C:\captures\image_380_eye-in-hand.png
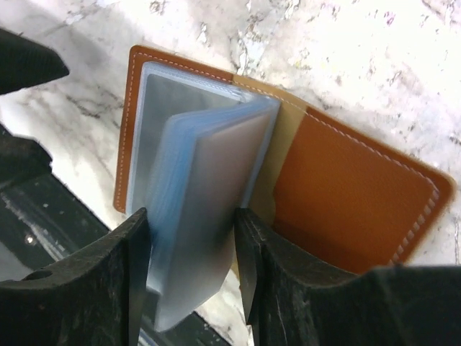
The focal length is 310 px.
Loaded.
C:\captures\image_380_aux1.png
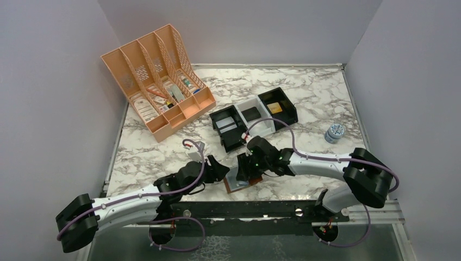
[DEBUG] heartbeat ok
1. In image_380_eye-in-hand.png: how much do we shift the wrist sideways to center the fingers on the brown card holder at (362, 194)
Right: 7.3 centimeters
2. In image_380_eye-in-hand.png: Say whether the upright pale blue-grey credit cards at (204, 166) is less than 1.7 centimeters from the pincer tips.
No
